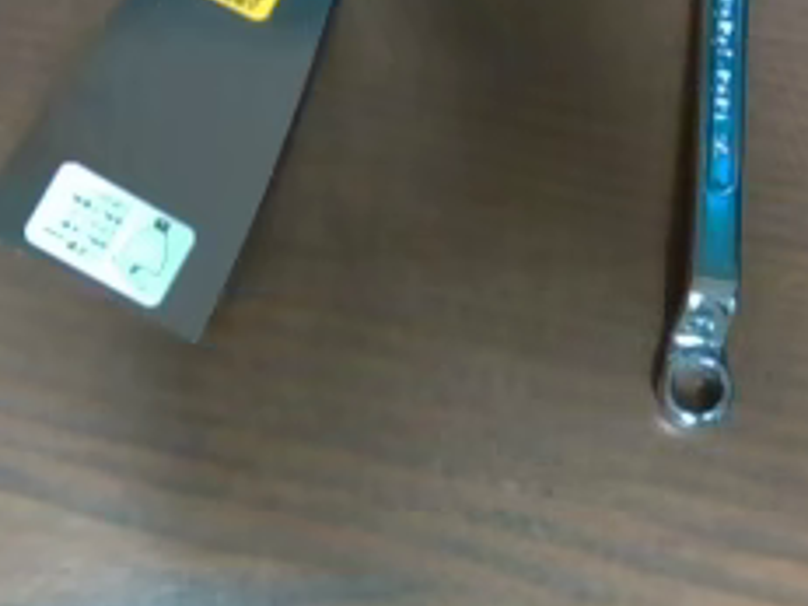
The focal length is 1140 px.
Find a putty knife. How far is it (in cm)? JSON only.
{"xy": [134, 183], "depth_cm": 22.7}
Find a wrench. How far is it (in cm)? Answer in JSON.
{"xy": [694, 376], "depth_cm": 24.3}
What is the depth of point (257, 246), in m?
0.237
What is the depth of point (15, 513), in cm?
23.0
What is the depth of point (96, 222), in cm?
22.6
